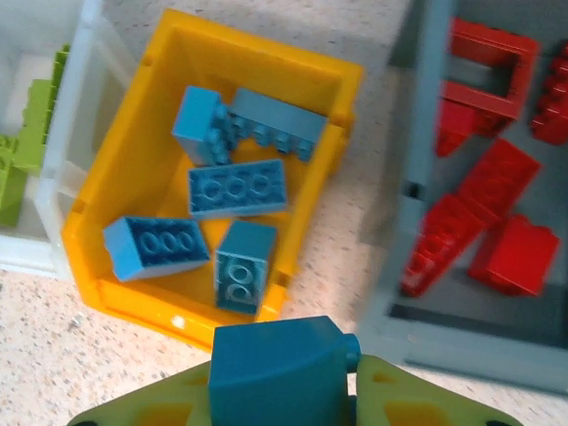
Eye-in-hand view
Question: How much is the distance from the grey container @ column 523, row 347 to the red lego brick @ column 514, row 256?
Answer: 6 cm

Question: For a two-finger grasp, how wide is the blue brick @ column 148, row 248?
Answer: 3 cm

